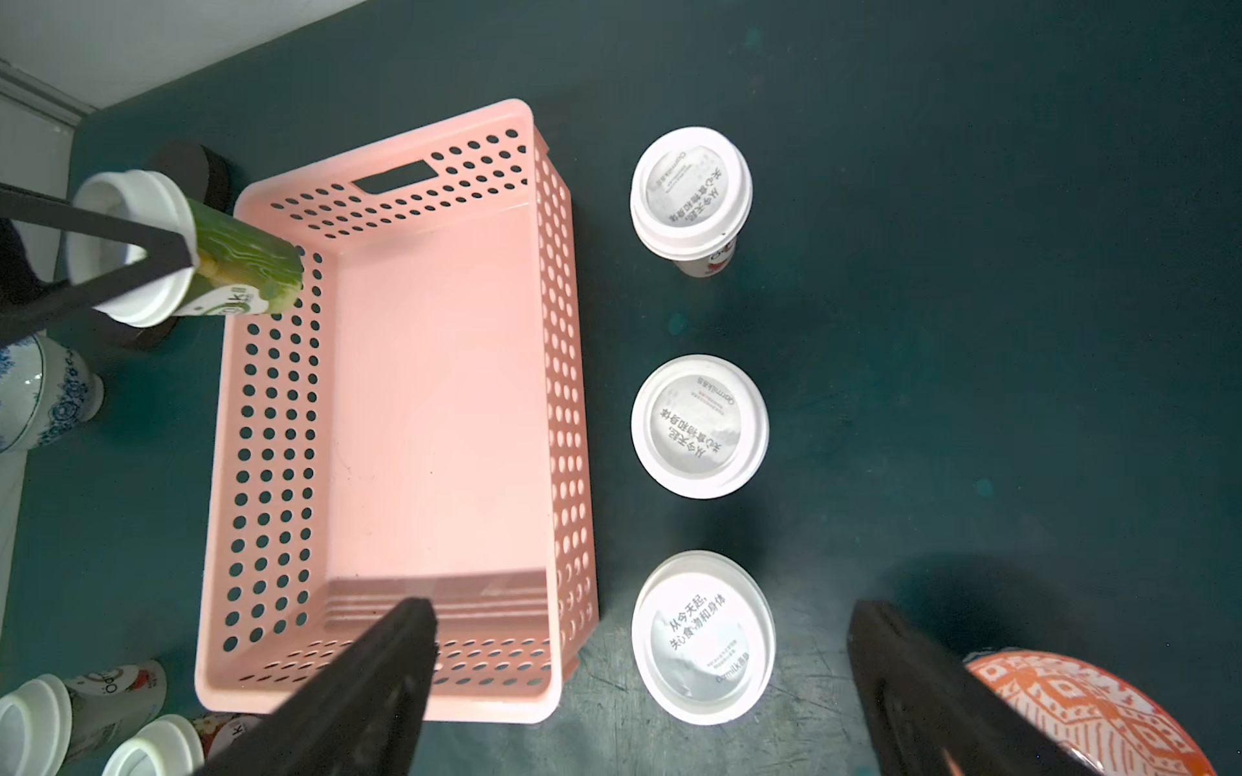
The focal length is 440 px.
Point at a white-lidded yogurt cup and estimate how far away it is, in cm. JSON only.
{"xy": [692, 192], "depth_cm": 25.5}
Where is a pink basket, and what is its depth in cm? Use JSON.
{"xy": [398, 478], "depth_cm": 35.9}
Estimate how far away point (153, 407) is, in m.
0.454
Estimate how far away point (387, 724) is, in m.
0.082
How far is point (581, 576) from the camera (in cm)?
27.9
